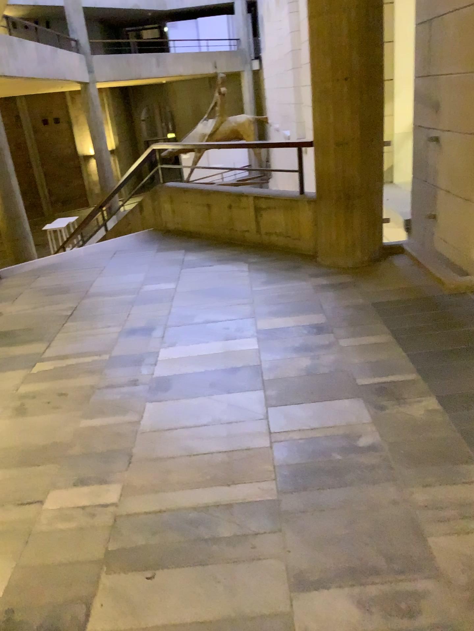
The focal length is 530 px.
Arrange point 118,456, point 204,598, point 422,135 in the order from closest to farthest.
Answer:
point 204,598 → point 118,456 → point 422,135

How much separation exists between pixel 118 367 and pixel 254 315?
968 mm

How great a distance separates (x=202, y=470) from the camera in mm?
2100

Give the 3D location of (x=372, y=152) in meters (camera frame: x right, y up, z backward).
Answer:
(1.01, 1.15, -3.88)

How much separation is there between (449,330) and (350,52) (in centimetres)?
204

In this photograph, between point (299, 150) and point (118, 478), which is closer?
point (118, 478)

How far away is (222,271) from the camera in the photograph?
443 centimetres

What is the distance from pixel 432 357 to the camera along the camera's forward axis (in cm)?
269

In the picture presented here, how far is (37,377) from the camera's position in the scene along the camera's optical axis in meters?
3.02

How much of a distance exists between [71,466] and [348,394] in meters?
1.28

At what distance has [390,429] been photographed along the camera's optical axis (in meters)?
2.20

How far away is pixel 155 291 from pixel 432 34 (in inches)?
111

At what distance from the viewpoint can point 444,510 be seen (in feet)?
5.79

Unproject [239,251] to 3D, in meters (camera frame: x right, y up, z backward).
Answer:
(0.03, 0.54, -4.91)

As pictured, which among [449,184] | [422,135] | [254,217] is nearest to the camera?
[449,184]

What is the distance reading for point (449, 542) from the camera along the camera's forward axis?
165 centimetres

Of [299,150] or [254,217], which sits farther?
[254,217]

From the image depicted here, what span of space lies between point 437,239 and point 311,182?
112 centimetres

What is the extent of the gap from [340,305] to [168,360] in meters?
1.22

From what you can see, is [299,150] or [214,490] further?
[299,150]

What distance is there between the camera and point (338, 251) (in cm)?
419

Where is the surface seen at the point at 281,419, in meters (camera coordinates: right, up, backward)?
(0.21, -0.50, -2.37)

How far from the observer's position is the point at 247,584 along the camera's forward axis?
1.60 meters
